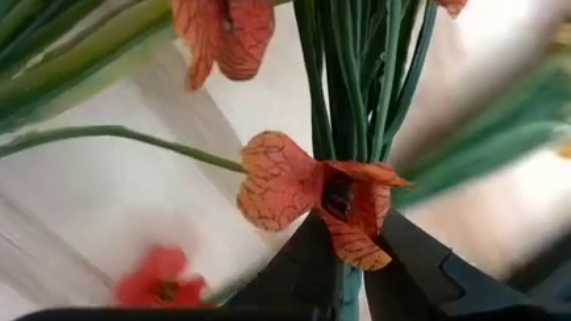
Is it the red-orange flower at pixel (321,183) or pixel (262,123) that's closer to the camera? red-orange flower at pixel (321,183)
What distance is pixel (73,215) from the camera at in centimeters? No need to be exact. 16
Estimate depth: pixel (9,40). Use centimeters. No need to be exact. 13
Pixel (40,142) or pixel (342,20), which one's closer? pixel (342,20)
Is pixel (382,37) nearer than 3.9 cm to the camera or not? No
